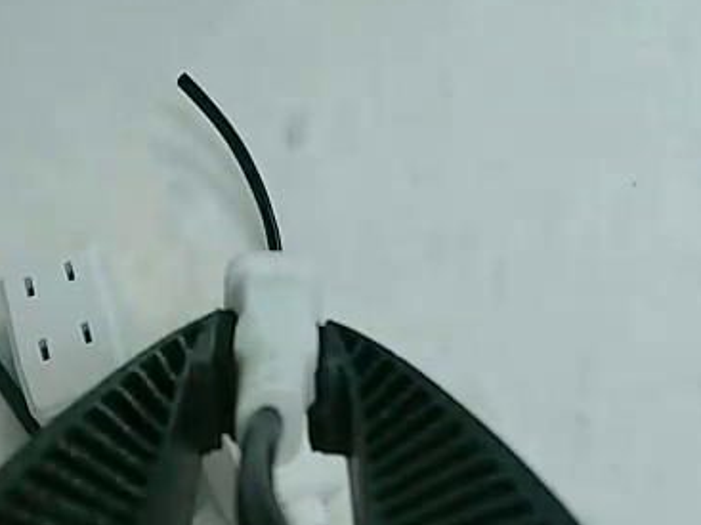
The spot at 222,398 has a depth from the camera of 12.5 cm.
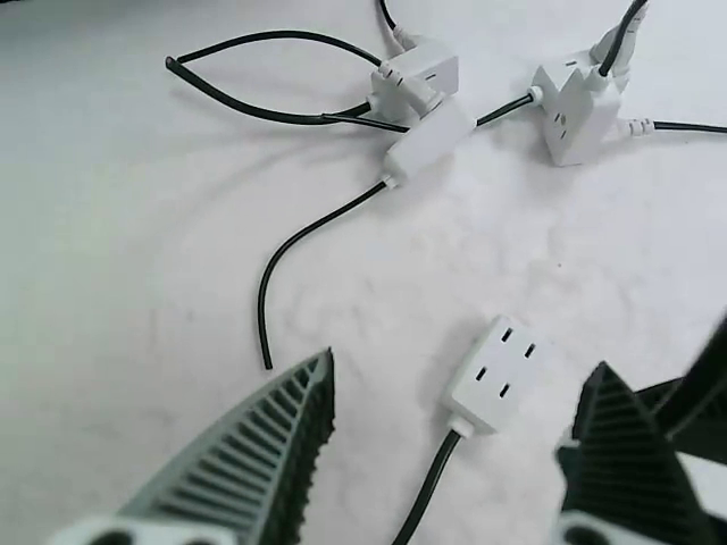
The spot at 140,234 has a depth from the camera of 25.4 cm.
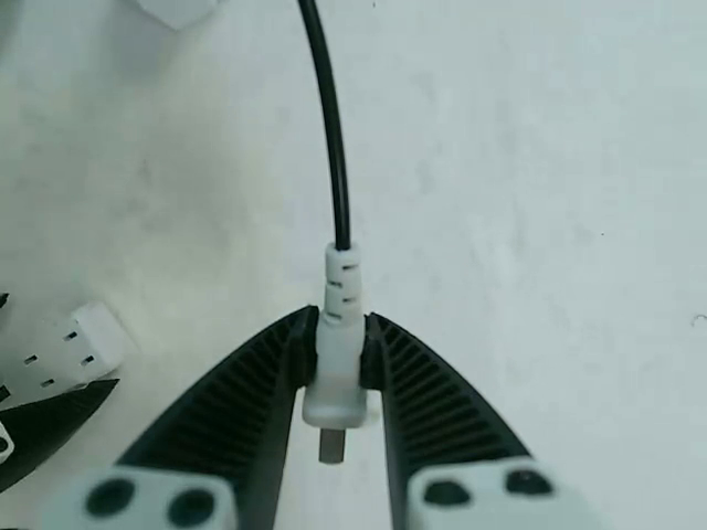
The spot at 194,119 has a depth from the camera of 20.4 cm.
